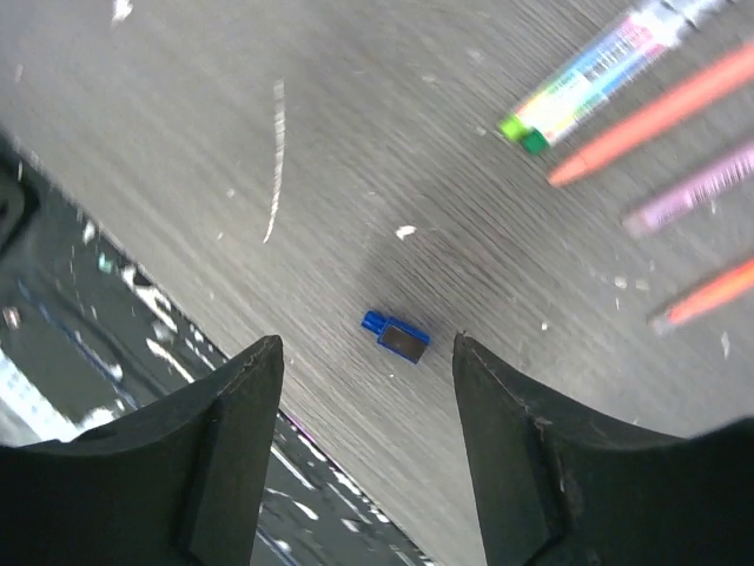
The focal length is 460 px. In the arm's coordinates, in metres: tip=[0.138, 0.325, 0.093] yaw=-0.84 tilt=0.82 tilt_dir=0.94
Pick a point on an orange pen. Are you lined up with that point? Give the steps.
Orange pen: at (732, 71)
Where the gripper would land if lowered straight down: (401, 311)
Gap right in the picture ≈ 0.134 m
Gap up in the picture ≈ 0.102 m
Picture right, in the arm's axes = (cos(yaw), sin(yaw)) = (cos(-0.84), sin(-0.84)) = (0.667, -0.745)
Picture up, in the arm's axes = (-sin(yaw), cos(yaw)) = (0.745, 0.667)
Move = gap right × picture right + gap up × picture up = 0.134 × (0.667, -0.745) + 0.102 × (0.745, 0.667) = (0.165, -0.032) m
Goal = tip + move = (0.138, 0.325) + (0.165, -0.032) = (0.303, 0.293) m
Length of the move = √(0.165² + (-0.032)²) = 0.168 m
Lined up (within 0.02 m)? 0.168 ≥ 0.02, so no
